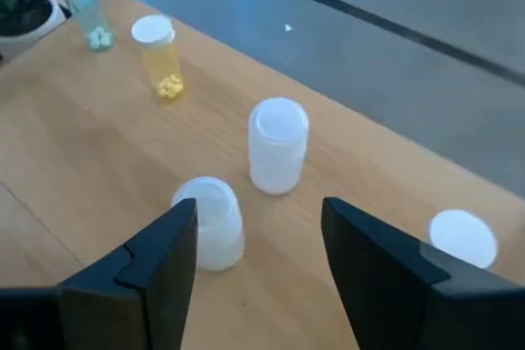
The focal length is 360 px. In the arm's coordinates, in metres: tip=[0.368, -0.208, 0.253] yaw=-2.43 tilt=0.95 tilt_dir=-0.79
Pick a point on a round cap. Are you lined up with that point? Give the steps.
Round cap: at (462, 237)
Going straight down, the gripper lands at: (270, 293)
Error right in the picture ~ 0.083 m
Error up in the picture ~ 0.009 m
Picture right, in the arm's axes = (cos(yaw), sin(yaw)) = (cos(-2.43), sin(-2.43)) = (-0.757, -0.653)
Picture up, in the arm's axes = (-sin(yaw), cos(yaw)) = (0.653, -0.757)
Move = error right * picture right + error up * picture up = 0.083 * (-0.757, -0.653) + 0.009 * (0.653, -0.757) = (-0.057, -0.061) m
Goal = tip + move = (0.368, -0.208) + (-0.057, -0.061) = (0.311, -0.269) m
Distance to move = sqrt((-0.057)**2 + (-0.061)**2) = 0.083 m
Lined up (within 0.02 m)? 0.083 >= 0.02, so no
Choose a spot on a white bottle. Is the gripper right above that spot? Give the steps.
White bottle: at (280, 117)
Going straight down, the gripper lands at: (270, 293)
Error right in the picture ~ 0.010 m
Error up in the picture ~ 0.076 m
Picture right, in the arm's axes = (cos(yaw), sin(yaw)) = (cos(-2.43), sin(-2.43)) = (-0.757, -0.653)
Picture up, in the arm's axes = (-sin(yaw), cos(yaw)) = (0.653, -0.757)
Move = error right * picture right + error up * picture up = 0.010 * (-0.757, -0.653) + 0.076 * (0.653, -0.757) = (0.042, -0.064) m
Goal = tip + move = (0.368, -0.208) + (0.042, -0.064) = (0.410, -0.272) m
Distance to move = sqrt(0.042**2 + (-0.064)**2) = 0.077 m
Lined up (within 0.02 m)? 0.077 >= 0.02, so no
